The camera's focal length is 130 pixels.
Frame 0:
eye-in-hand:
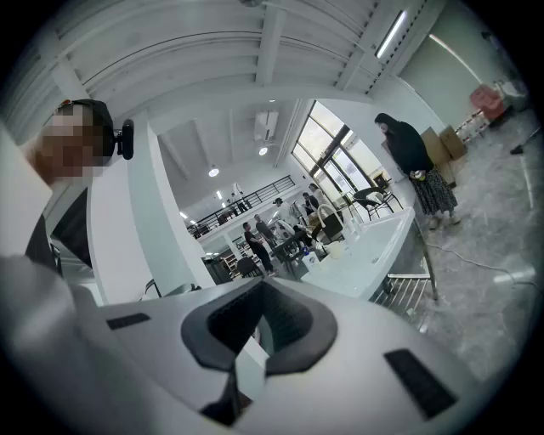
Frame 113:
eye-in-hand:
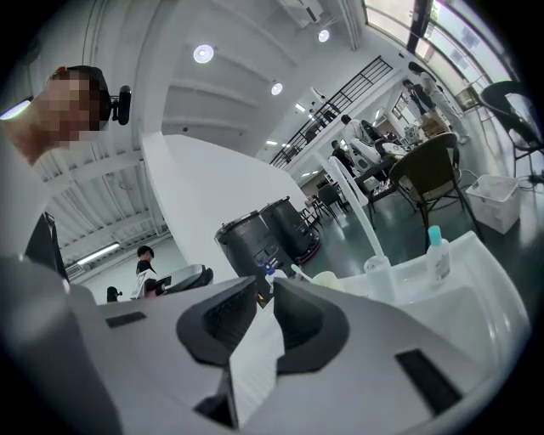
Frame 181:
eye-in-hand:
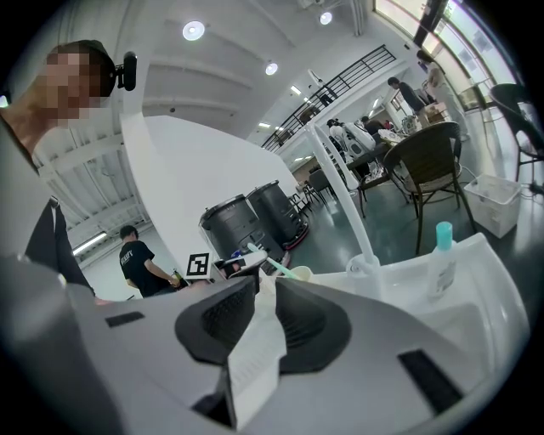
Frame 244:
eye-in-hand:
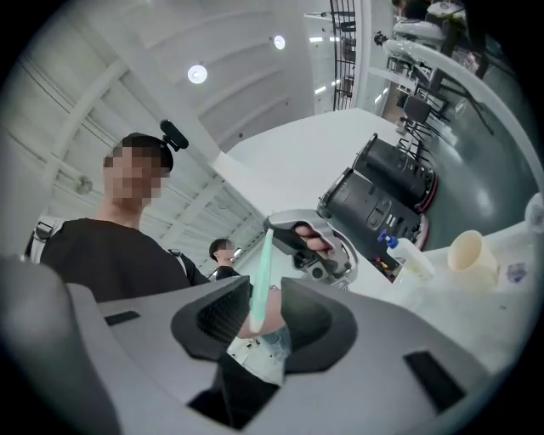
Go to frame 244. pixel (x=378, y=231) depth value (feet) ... 2.9
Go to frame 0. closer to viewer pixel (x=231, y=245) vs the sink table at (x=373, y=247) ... sink table at (x=373, y=247)
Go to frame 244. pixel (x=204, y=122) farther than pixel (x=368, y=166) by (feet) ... 8.2
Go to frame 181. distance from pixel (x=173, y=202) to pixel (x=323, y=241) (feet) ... 5.4
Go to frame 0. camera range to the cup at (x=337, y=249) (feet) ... 2.5
